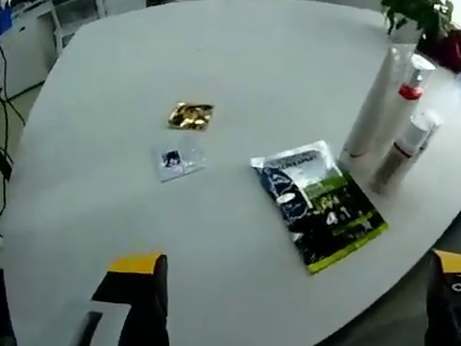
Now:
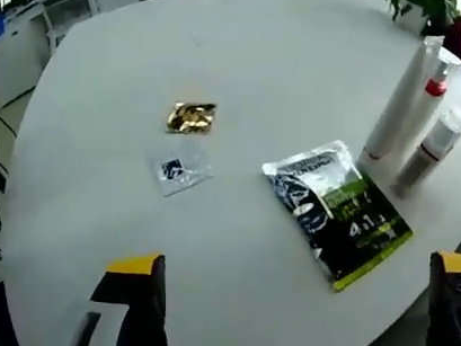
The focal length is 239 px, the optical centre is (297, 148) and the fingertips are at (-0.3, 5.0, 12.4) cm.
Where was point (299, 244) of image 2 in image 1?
[280, 229]
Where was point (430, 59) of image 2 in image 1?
[400, 63]
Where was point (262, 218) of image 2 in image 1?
[248, 206]
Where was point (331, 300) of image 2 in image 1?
[308, 282]
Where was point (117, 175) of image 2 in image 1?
[120, 163]
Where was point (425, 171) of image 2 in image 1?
[399, 169]
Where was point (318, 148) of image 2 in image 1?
[303, 146]
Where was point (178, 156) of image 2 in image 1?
[177, 148]
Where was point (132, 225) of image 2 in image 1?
[131, 207]
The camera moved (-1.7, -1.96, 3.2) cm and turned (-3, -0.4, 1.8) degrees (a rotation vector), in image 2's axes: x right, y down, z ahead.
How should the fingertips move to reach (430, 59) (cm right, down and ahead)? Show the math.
Match in image 1: (400, 63)
Lens distortion: too large to triangulate
Depth by eye ≈ 18.3 cm
Right of the camera ≈ 12.1 cm
Down from the camera ≈ -8.2 cm
Offset = (right, down, depth) - fingertips = (12.1, -8.2, 18.3) - (-0.3, 5.0, 12.4) = (12.4, -13.2, 5.9) cm
Between the fingers? no
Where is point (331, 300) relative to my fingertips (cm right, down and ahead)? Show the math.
Match in image 1: (308, 282)
Lens distortion: too large to triangulate
Depth by eye ≈ 18.9 cm
Right of the camera ≈ 3.2 cm
Down from the camera ≈ 14.2 cm
Offset = (right, down, depth) - fingertips = (3.2, 14.2, 18.9) - (-0.3, 5.0, 12.4) = (3.5, 9.2, 6.5) cm
Between the fingers? no
